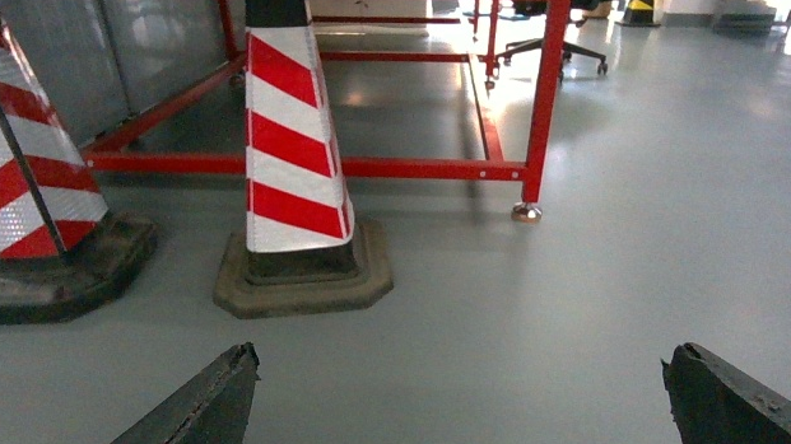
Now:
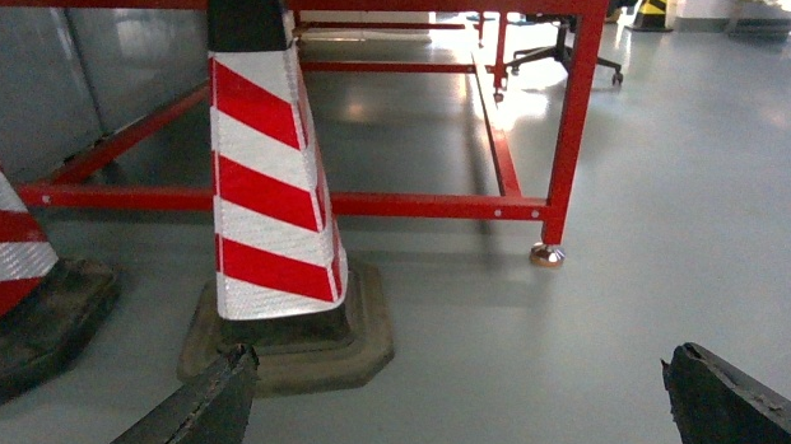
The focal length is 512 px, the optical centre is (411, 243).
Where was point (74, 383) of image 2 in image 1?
[128, 306]
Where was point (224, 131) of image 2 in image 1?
[257, 92]
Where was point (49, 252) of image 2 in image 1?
[101, 203]
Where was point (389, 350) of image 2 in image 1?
[389, 282]
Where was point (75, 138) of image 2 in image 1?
[107, 116]
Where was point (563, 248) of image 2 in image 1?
[541, 206]
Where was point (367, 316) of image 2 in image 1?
[370, 256]
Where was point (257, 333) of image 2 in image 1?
[280, 264]
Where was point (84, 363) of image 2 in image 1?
[134, 292]
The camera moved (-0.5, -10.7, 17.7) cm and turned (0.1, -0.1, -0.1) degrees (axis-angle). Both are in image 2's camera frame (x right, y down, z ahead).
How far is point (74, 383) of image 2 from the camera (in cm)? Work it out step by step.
Same point in image 1: (128, 306)
Lens distortion: small
Corrected for the turn = (128, 306) rotated by (-0.1, 0.1, 0.1) degrees = (129, 306)
Disparity in y = 306 − 383 = -77 px
Pixels from centre = 306 − 243 = 63 px
Depth = (focal length × move down − pixels from centre × move ahead) ÷ disparity = (512 × (-10.7) − 63 × 17.7) ÷ (-77) = (-5478.4 − 1115.1) ÷ (-77) = -6593.5 ÷ (-77) = 85.6 cm
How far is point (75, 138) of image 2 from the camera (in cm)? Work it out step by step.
Same point in image 1: (107, 116)
Lens distortion: small
Corrected for the turn = (107, 116) rotated by (-0.1, 0.1, 0.1) degrees = (109, 117)
Disparity in x = 109 − 75 = 34 px
Pixels from centre = 109 − 411 = -302 px
Depth = (focal length × move right − pixels from centre × move ahead) ÷ disparity = (512 × (-0.5) − (-302) × 17.7) ÷ 34 = (-256 − (-5345.4)) ÷ 34 = 5089.4 ÷ 34 = 149.7 cm
